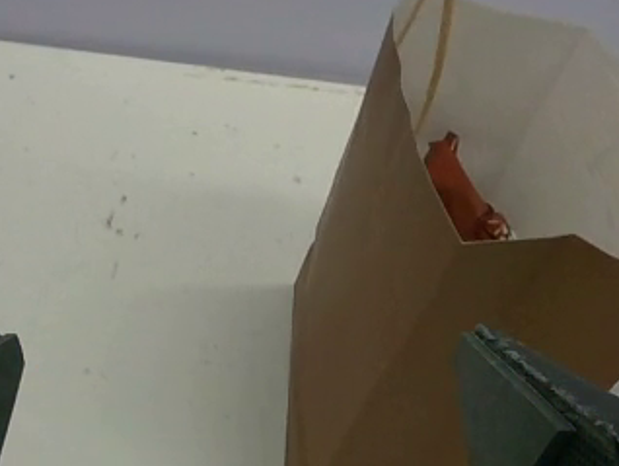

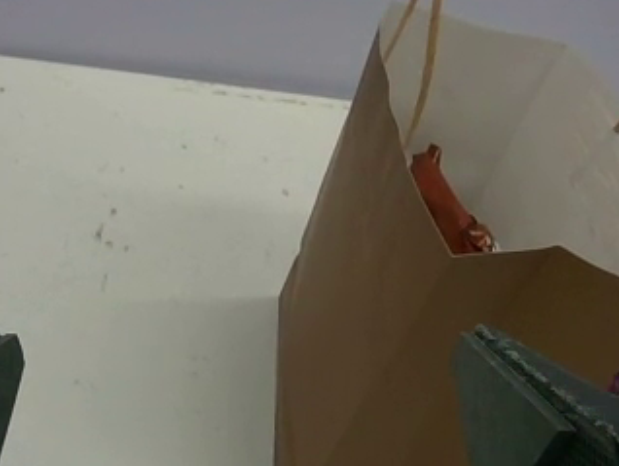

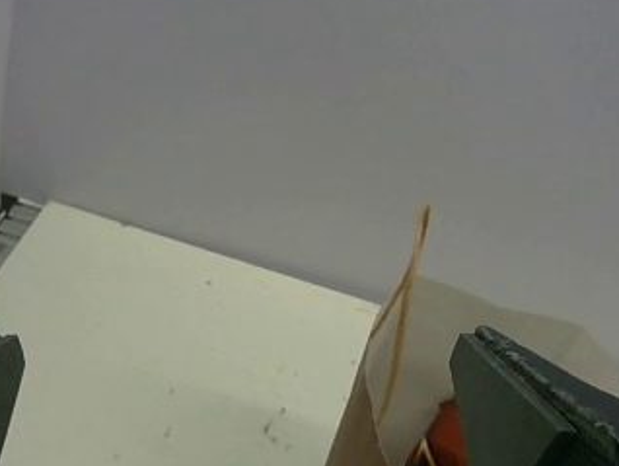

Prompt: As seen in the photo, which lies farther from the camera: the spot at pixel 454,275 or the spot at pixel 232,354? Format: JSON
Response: {"answer": "spot at pixel 454,275"}

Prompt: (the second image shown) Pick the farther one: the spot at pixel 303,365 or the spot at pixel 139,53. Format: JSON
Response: {"answer": "spot at pixel 139,53"}

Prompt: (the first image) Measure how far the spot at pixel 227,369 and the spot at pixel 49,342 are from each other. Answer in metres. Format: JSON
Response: {"answer_m": 0.125}

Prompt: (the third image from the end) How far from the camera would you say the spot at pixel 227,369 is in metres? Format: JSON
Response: {"answer_m": 0.540}

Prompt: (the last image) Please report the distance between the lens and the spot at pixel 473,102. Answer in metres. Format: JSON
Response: {"answer_m": 0.756}

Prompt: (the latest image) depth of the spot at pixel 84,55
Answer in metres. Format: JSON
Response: {"answer_m": 0.757}

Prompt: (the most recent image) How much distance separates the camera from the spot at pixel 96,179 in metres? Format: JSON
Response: {"answer_m": 0.838}

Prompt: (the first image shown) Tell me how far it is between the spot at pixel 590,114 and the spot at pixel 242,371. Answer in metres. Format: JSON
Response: {"answer_m": 0.285}

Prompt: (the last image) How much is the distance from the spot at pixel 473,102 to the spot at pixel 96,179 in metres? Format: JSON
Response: {"answer_m": 0.412}

